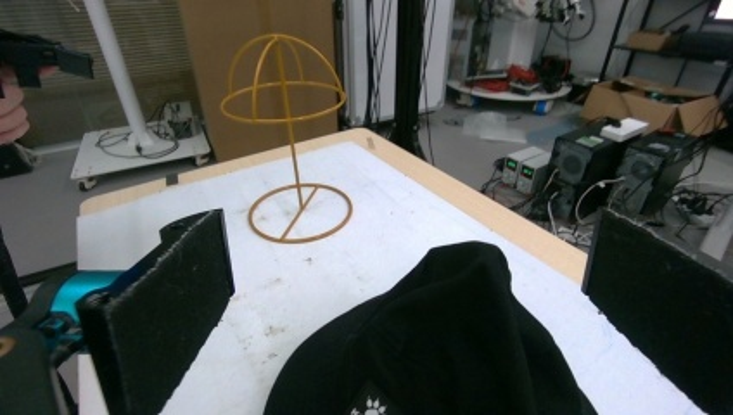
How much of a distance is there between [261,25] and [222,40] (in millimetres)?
212

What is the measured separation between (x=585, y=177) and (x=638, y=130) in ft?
0.991

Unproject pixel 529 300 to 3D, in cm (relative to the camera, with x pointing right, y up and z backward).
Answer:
(18.7, -10.7, -42.9)

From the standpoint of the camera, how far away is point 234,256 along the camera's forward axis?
0.500 meters

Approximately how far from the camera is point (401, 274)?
1.536 ft

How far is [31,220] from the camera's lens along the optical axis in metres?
1.709

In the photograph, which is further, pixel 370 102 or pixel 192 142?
pixel 192 142

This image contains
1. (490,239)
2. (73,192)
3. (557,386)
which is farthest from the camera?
(73,192)

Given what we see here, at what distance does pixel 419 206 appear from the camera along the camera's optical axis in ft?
1.951

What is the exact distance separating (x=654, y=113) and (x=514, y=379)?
2561 mm

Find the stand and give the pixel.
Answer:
(289, 137)

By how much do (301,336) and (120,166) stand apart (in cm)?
204.8

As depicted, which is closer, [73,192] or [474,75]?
[73,192]

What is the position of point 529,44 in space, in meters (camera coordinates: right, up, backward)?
(1.296, 1.290, -2.965)

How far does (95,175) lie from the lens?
1936 mm

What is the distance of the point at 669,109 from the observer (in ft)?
6.716

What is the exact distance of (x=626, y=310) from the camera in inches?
2.85

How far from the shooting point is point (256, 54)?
1.945 meters
